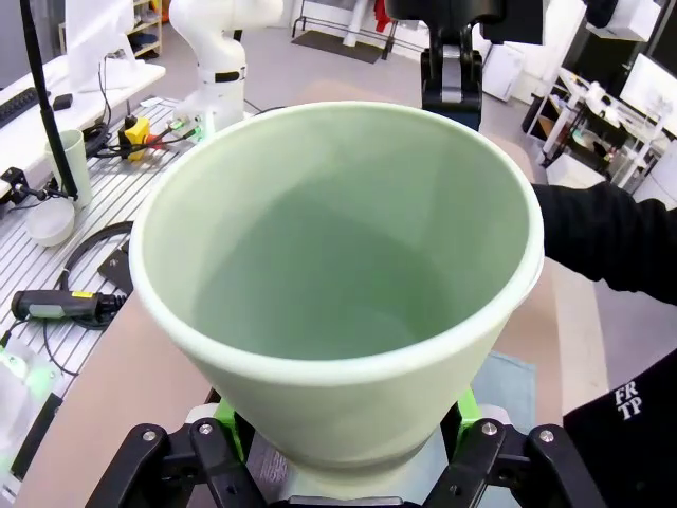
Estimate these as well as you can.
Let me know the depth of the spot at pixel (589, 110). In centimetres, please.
215.0 cm
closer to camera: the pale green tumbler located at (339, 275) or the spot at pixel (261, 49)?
the pale green tumbler located at (339, 275)
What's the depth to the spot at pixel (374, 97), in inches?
36.2 in
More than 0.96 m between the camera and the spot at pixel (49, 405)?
no
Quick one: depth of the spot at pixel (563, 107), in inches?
99.8 in
